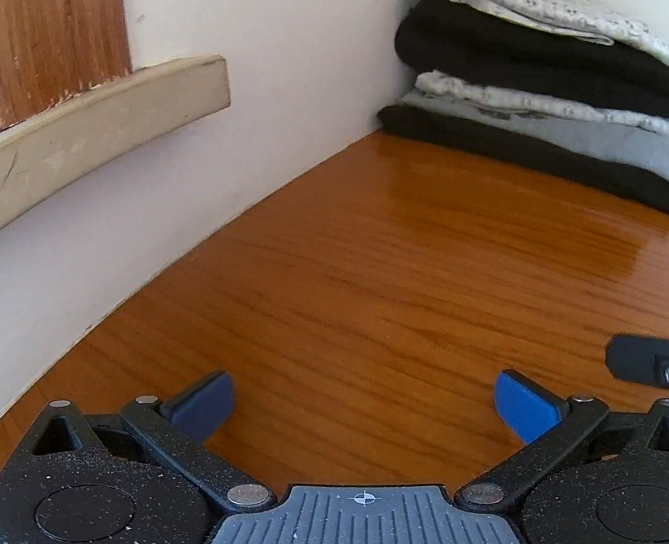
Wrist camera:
The distance from the camera to the bare wooden table at pixel (410, 288) is 212 millimetres.
The picture puts the surface at (66, 20) at a depth of 142 millimetres.
Along the camera's viewing axis, the surface at (618, 409) is 137 millimetres out.
Looking through the camera, the surface at (316, 221) is about 269 millimetres away.
The Euclidean distance from the surface at (316, 221) to the bare wooden table at pixel (410, 288) measures 89 millimetres.
The distance between the camera and the surface at (397, 273) comes out to 222 millimetres.
